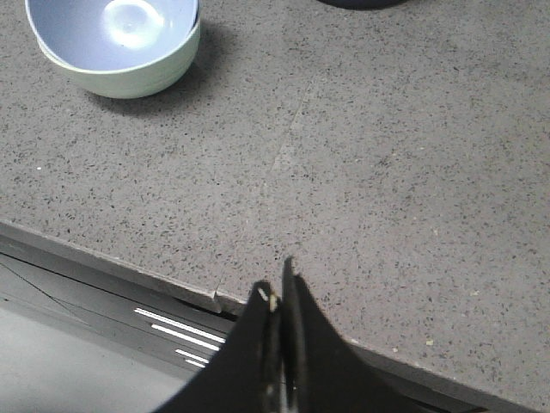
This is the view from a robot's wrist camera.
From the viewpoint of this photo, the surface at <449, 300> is 11.0 in away.
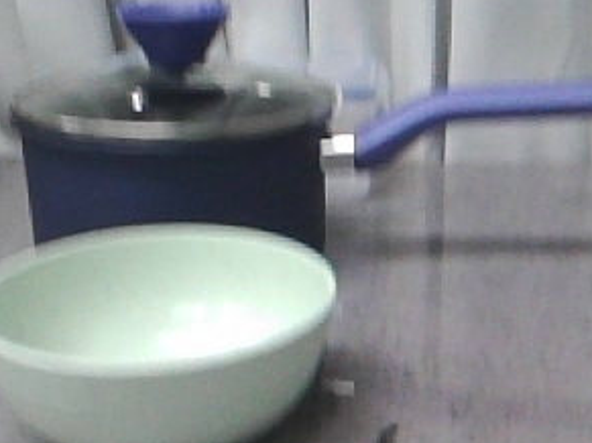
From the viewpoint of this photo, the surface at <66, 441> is 13.5 in away.
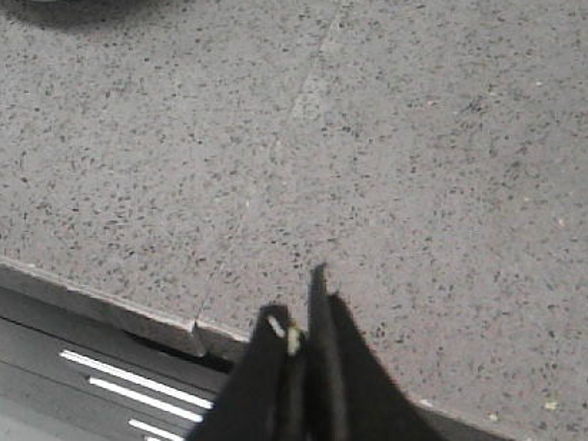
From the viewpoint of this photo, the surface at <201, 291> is 11.7 in away.
